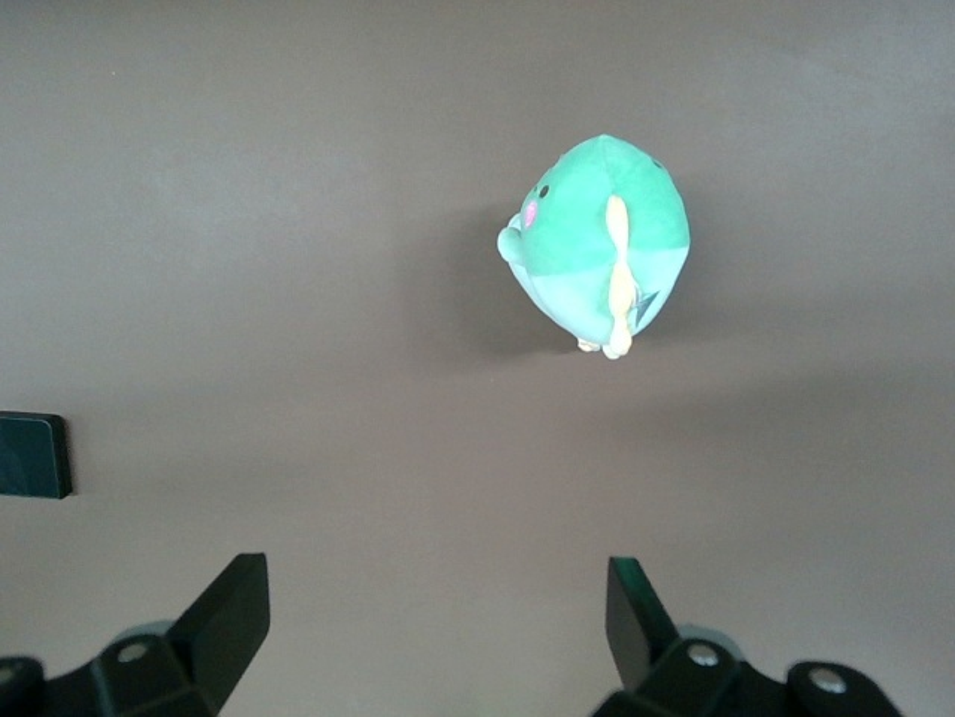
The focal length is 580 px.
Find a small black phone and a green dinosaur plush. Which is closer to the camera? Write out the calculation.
Small black phone: at (35, 456), depth ≈ 55.7 cm
Green dinosaur plush: at (599, 244), depth ≈ 32.8 cm
Compare the depths: 32.8 < 55.7
Closer: green dinosaur plush
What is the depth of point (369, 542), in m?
0.576
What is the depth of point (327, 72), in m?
0.482
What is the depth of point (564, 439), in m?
0.542
